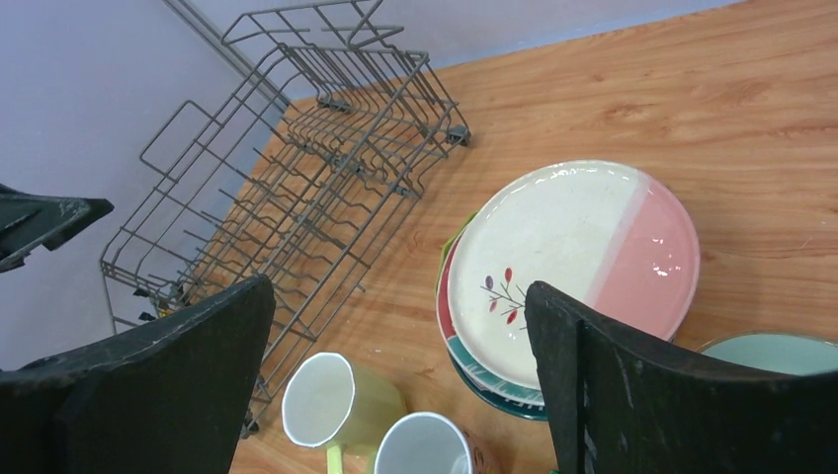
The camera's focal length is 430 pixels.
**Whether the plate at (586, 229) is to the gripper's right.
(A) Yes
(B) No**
(A)

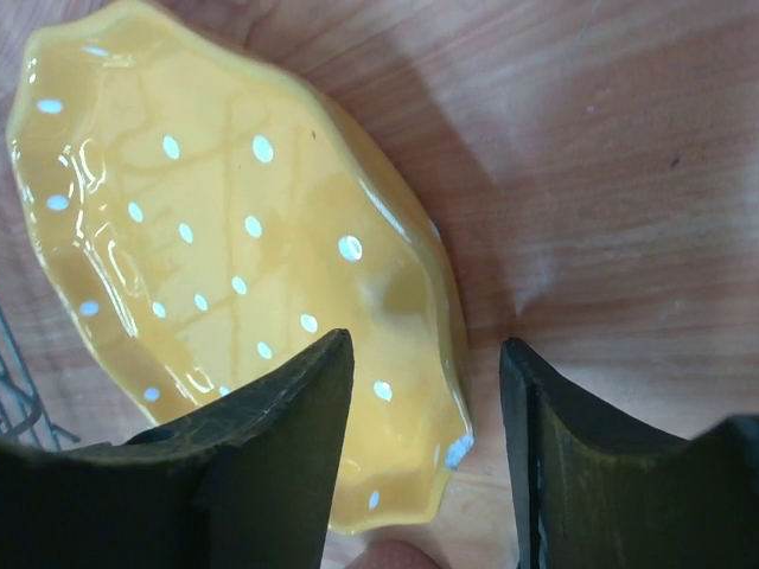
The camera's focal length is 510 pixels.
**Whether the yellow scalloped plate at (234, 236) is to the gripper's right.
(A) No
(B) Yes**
(A)

